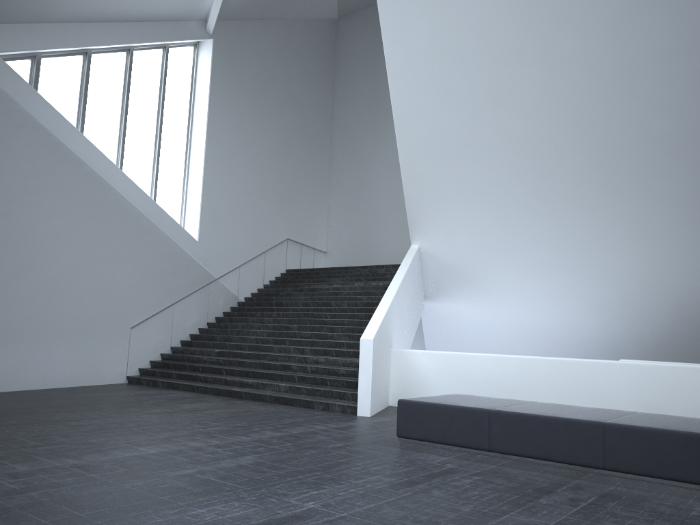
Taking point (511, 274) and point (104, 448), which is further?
point (511, 274)

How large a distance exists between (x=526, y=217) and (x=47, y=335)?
32.9ft

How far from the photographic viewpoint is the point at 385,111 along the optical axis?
23631 mm

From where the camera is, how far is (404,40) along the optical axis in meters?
11.4

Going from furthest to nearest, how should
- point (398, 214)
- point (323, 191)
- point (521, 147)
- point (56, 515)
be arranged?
point (323, 191) → point (398, 214) → point (521, 147) → point (56, 515)

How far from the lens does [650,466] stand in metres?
5.44

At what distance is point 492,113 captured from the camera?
11.3 metres

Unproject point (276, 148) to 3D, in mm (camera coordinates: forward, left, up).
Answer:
(20769, 2518, 3899)

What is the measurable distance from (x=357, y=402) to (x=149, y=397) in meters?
4.07

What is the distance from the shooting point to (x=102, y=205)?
1336cm

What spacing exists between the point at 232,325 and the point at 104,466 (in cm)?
1086

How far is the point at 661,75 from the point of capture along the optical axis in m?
9.01

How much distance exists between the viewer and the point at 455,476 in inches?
226

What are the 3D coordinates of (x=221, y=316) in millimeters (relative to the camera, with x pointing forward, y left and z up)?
(17651, 3732, -1562)

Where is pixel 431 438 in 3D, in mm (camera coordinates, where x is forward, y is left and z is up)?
(6790, -915, -1971)

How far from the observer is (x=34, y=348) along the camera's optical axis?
11.7 meters

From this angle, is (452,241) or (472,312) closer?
(452,241)

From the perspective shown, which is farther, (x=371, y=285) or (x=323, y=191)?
(x=323, y=191)

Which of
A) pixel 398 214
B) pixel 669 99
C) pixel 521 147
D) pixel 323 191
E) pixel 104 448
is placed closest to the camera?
pixel 104 448

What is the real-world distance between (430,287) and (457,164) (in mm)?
4877

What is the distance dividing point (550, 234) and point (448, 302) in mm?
4720

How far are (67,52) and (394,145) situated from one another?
12.7 metres

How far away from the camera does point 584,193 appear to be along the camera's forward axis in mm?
11400
